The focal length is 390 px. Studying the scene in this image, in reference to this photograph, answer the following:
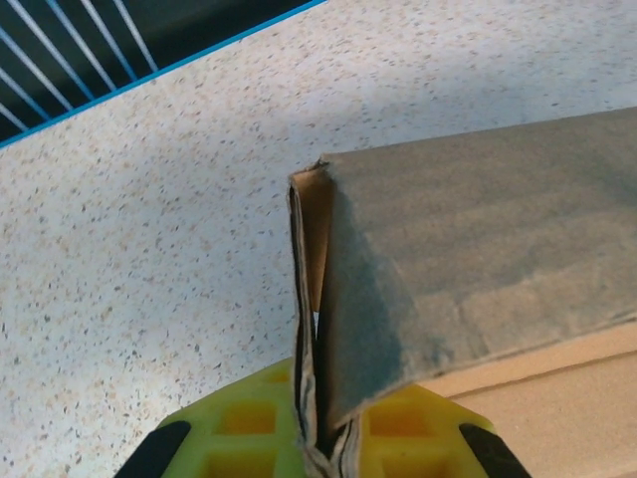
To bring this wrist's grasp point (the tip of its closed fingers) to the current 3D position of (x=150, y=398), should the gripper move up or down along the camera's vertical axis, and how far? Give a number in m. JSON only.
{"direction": "down", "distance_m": 0.056}

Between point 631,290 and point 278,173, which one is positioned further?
point 278,173

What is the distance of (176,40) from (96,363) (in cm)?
24.7

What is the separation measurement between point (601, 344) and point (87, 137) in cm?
35.8

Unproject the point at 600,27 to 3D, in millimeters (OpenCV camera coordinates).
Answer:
(227, -170, 309)

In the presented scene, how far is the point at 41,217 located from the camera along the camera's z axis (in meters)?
0.261

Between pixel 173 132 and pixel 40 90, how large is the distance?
0.104m

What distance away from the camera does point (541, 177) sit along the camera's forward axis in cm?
7.1

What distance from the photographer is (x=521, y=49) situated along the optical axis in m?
0.303

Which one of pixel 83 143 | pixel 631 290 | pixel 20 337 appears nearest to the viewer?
pixel 631 290

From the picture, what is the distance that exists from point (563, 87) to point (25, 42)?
380 mm

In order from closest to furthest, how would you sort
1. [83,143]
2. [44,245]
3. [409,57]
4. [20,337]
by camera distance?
[20,337], [44,245], [83,143], [409,57]

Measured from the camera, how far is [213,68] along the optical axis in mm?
304

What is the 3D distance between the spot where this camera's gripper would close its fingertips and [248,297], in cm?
15.0

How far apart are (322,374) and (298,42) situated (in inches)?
11.90

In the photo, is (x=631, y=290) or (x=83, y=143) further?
(x=83, y=143)

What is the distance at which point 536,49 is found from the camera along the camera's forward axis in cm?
30.2

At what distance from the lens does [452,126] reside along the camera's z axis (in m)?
0.278

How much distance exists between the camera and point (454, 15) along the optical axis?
0.318 m

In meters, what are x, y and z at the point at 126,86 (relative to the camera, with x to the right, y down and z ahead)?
(-0.151, -0.120, 0.302)

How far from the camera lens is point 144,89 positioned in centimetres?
29.8

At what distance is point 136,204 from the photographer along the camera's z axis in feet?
0.860

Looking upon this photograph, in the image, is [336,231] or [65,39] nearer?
[336,231]

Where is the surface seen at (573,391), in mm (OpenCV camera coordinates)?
(136, 81, 203)

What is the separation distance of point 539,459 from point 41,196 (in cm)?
34.1

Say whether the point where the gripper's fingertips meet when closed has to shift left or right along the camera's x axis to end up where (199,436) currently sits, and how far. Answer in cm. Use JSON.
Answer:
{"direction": "left", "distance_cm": 1.9}

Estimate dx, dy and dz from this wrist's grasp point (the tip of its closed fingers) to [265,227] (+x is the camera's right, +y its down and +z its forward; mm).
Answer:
(-36, -41, 160)
